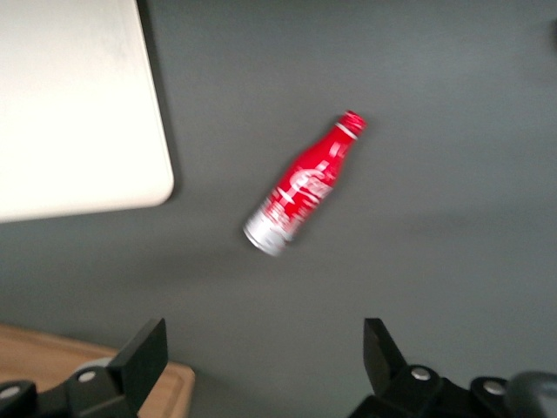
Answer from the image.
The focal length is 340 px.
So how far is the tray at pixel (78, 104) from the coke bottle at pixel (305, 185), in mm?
That's roughly 285 millimetres.
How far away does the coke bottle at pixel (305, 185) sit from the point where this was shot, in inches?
It's 14.7 inches away.
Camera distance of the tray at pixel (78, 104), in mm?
Around 395 millimetres.
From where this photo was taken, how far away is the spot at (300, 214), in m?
Maybe 0.385 metres.
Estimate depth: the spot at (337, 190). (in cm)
That's 42.4 centimetres.
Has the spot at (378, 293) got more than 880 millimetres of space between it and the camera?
nope
